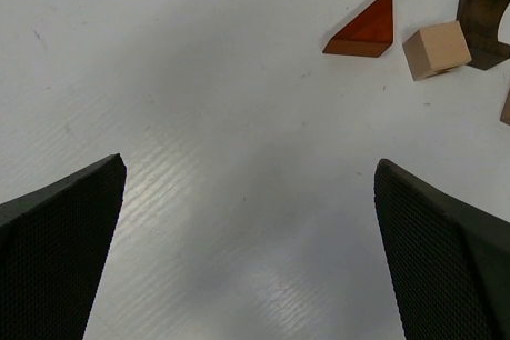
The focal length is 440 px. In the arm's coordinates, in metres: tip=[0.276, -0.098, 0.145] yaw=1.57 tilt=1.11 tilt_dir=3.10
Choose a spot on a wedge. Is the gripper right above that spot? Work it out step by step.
Wedge: pixel (366, 29)
Where the gripper would land: (240, 189)
Gap right in the image ≈ 0.080 m
Gap up in the image ≈ 0.103 m
Image right, in the arm's axes = (cos(yaw), sin(yaw)) = (cos(1.57), sin(1.57)) = (0.001, 1.000)
Image up, in the arm's axes = (-sin(yaw), cos(yaw)) = (-1.000, 0.001)
Move = gap right * image right + gap up * image up = 0.080 * (0.001, 1.000) + 0.103 * (-1.000, 0.001) = (-0.103, 0.080) m
Target = tip + move = (0.276, -0.098) + (-0.103, 0.080) = (0.173, -0.018) m
Distance to move = sqrt((-0.103)^2 + 0.080^2) = 0.130 m
Lined up (within 0.02 m)? 0.130 >= 0.02, so no
